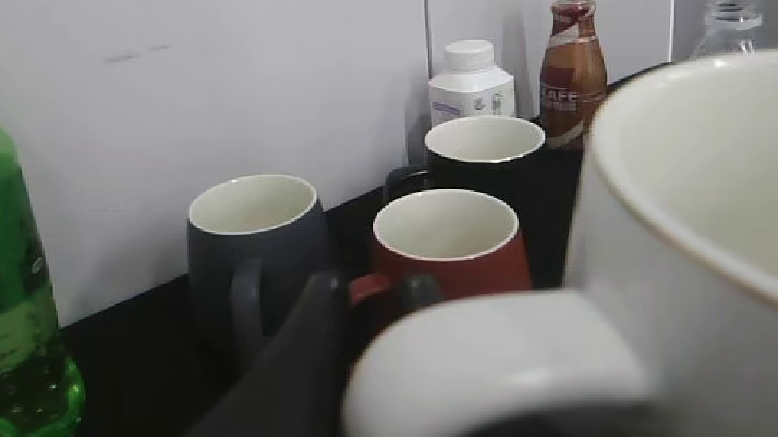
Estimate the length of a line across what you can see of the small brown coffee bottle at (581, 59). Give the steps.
True span ≈ 5.1 cm
Edge pixels: (543, 59), (602, 59)
Span in pixels = 602 - 543 = 59 px
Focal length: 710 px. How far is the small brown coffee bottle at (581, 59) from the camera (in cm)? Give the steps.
Depth = focal length · true span / span in pixels = 710 · 5.1 / 59 = 61.4 cm
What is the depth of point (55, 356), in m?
0.358
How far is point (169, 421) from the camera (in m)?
0.375
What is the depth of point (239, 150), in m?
0.531
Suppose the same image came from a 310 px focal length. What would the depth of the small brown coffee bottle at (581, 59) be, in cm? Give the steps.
Depth = focal length · true span / span in pixels = 310 · 5.1 / 59 = 26.8 cm
